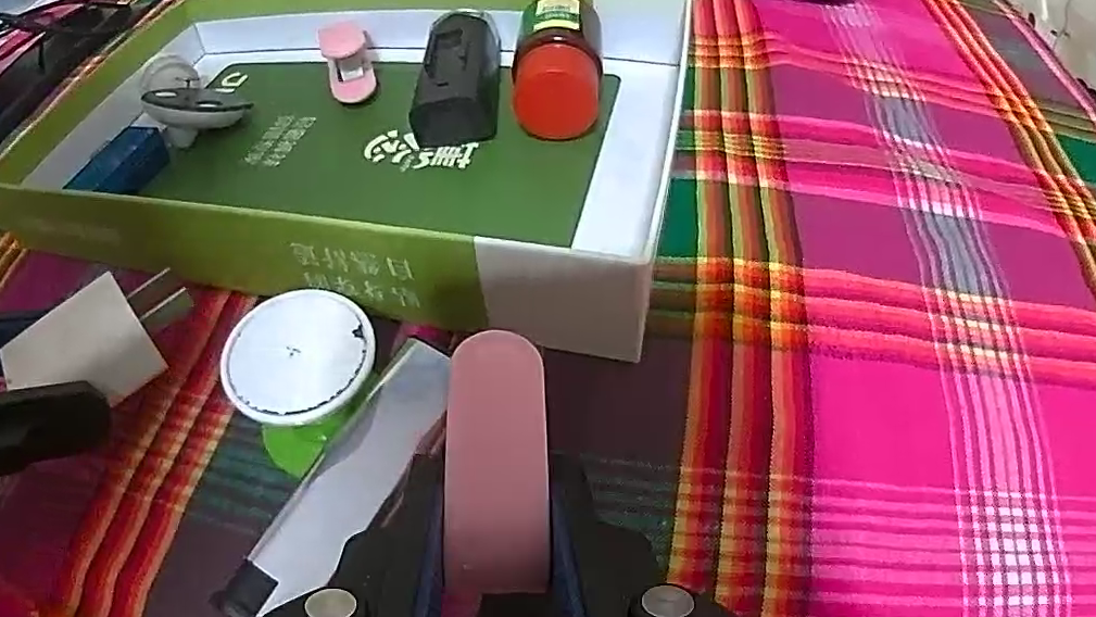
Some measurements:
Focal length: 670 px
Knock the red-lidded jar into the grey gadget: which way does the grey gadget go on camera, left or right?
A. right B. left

B. left

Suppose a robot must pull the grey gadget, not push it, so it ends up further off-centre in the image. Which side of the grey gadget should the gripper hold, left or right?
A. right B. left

B. left

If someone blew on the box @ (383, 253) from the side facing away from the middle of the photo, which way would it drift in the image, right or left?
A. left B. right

B. right

